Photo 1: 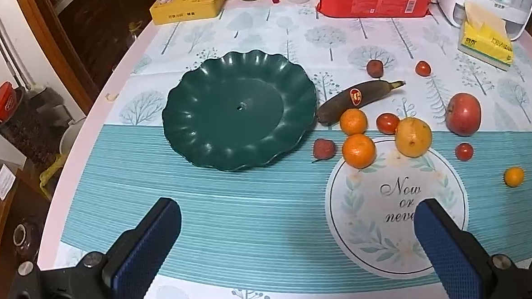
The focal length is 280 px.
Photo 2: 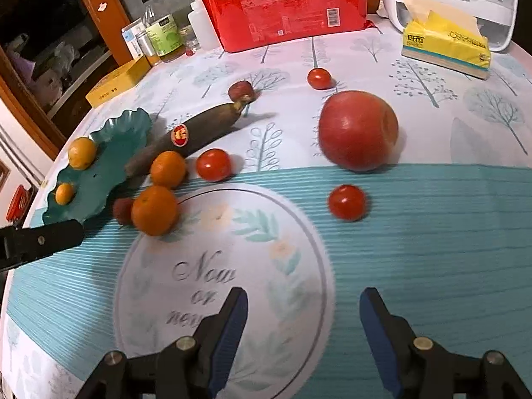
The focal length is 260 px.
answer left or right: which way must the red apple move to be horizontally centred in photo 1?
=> left
